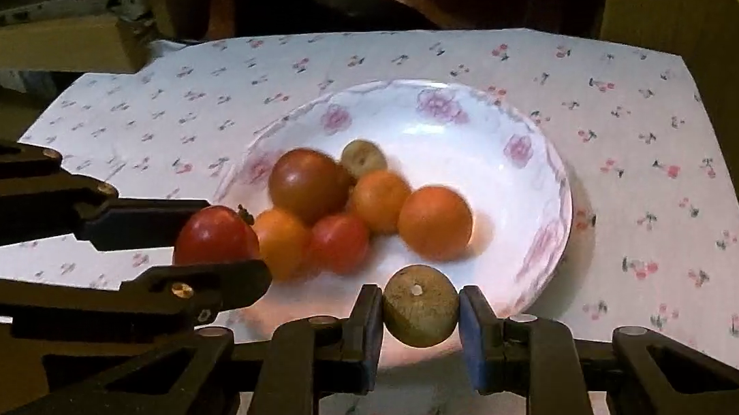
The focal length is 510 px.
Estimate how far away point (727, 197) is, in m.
0.26
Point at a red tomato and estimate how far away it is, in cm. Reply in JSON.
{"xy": [217, 235], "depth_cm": 16.2}
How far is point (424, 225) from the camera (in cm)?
23.0
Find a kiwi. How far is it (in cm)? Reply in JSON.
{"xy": [418, 296], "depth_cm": 13.5}
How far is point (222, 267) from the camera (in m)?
0.15
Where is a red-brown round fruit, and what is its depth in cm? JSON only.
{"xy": [308, 183], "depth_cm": 24.2}
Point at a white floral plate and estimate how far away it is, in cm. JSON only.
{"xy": [441, 134], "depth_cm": 29.8}
